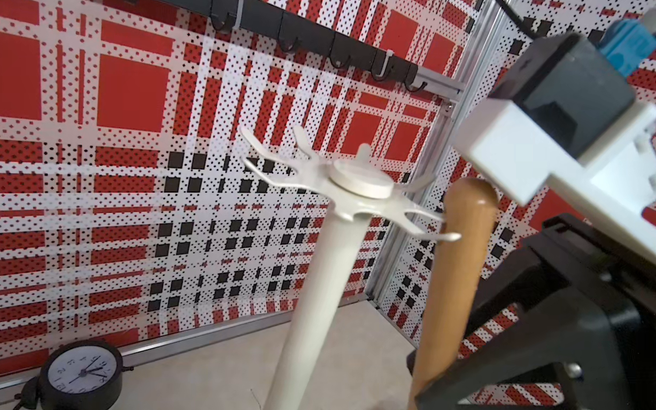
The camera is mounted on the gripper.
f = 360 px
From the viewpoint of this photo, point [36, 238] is 16 inches away.
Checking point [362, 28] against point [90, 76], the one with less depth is point [90, 76].
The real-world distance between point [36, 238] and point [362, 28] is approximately 19 inches.
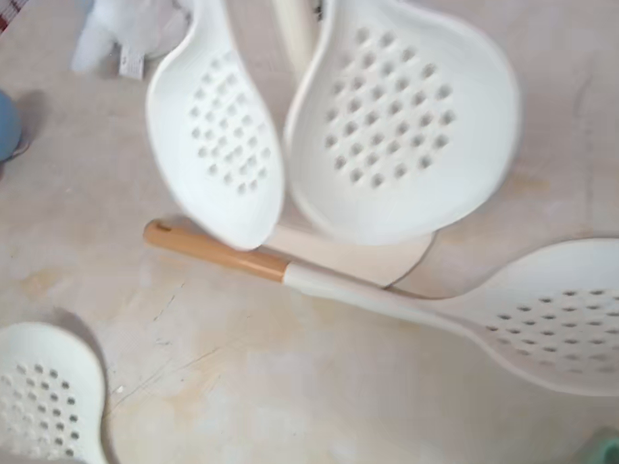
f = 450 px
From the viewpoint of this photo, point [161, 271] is 15 inches away.
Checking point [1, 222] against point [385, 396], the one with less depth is point [385, 396].
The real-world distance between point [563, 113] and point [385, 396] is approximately 10 inches.
